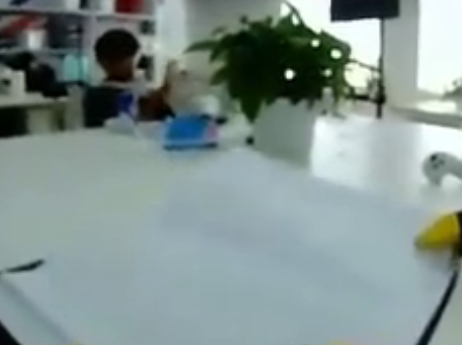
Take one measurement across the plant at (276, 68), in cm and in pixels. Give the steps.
Physical span ≈ 17.5 cm
Opposite edges: (261, 19), (286, 100)
Span in pixels = √((286 − 261)² + (100 − 19)²) = 85 px
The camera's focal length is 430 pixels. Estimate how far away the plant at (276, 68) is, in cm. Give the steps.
Distance = focal length × physical span ÷ span in pixels = 430 × 17.5 ÷ 85 = 88.5 cm
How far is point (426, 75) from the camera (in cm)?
448.9
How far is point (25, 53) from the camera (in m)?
4.352
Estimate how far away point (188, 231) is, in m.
0.444
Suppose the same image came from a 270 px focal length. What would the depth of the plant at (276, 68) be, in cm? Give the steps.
Distance = focal length × physical span ÷ span in pixels = 270 × 17.5 ÷ 85 = 55.6 cm
